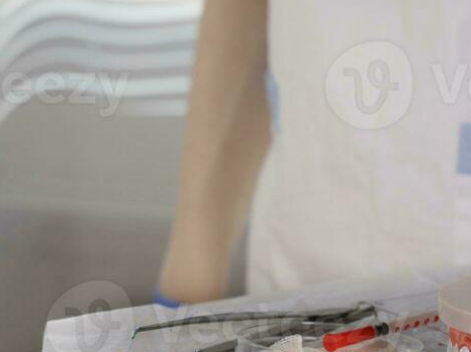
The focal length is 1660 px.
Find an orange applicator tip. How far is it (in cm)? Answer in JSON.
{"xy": [354, 337], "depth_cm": 83.2}
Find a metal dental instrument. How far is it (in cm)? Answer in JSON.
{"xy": [258, 315], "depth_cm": 88.5}
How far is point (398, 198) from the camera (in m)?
1.144
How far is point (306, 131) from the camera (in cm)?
120.4
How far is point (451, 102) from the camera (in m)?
1.107
